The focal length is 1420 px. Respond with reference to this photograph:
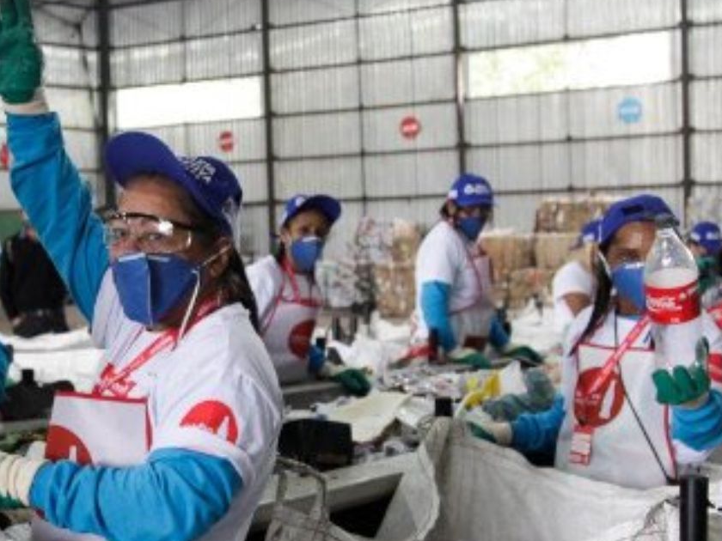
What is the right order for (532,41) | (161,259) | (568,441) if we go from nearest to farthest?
(161,259), (568,441), (532,41)

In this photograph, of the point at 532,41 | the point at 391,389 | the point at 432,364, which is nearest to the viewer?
the point at 391,389

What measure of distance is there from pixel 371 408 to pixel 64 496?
2.84 m

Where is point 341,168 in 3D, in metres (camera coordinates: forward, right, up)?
(23.80, -0.34, 1.70)

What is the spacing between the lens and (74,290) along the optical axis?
3.04m

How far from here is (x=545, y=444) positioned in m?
4.47

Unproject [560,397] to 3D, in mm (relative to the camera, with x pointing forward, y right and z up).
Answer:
(4832, 658, -422)

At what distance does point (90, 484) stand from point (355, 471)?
69.1 inches

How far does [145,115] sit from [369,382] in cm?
2008

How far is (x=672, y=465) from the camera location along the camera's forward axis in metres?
3.80

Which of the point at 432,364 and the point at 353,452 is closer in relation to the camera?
the point at 353,452

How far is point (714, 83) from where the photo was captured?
2089 cm

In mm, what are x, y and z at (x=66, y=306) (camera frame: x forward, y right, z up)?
(16073, -3383, -421)

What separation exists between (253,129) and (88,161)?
3.46 m

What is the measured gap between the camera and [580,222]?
19.0 m

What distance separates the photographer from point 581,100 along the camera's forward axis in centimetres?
2177

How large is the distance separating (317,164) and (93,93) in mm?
4755

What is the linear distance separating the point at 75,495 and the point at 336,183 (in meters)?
21.9

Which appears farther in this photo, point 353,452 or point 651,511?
point 353,452

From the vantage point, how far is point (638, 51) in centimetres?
2141

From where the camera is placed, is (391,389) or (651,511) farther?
(391,389)

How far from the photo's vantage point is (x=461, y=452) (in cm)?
369

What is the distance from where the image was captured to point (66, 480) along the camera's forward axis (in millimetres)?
2124
